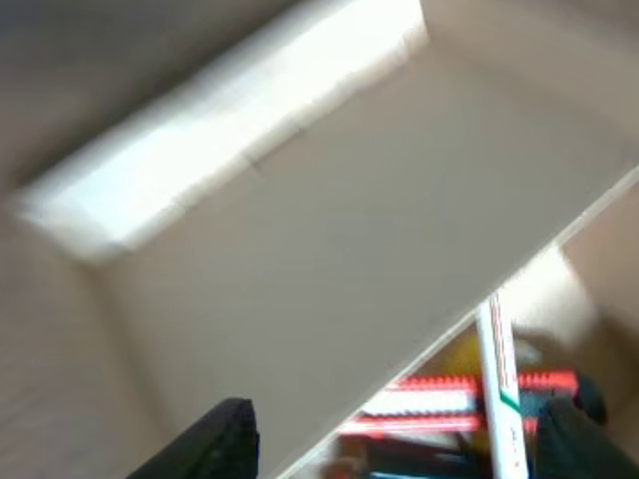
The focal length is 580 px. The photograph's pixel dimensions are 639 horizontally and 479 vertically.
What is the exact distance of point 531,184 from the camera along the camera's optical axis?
21.0cm

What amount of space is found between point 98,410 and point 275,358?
0.352 feet

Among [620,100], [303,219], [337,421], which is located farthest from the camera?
[303,219]

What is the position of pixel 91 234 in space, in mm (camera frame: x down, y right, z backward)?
(-3, -96, -260)

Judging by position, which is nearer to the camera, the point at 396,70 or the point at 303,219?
the point at 303,219

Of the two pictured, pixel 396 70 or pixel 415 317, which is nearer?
pixel 415 317

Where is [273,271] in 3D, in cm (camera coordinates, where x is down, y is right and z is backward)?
(1.2, -1.7, -22.9)

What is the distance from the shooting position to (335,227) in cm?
23.2

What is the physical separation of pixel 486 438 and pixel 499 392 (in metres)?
0.03

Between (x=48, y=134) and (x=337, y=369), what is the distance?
0.553 feet

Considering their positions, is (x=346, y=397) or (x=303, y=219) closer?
(x=346, y=397)

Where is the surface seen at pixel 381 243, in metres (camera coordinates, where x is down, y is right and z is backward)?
(0.001, 0.024, -0.219)

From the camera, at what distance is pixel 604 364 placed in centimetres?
30.6

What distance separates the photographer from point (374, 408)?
0.26 meters

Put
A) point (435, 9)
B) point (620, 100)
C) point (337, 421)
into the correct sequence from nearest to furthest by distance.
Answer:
point (337, 421) → point (620, 100) → point (435, 9)

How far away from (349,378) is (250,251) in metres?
0.07

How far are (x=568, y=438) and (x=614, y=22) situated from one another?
0.31 metres

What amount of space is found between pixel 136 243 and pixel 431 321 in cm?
14.2

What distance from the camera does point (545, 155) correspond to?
0.21 m

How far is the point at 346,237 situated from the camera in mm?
227

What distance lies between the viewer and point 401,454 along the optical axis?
0.871 feet

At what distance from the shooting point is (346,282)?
214 millimetres

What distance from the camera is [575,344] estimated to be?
303 mm
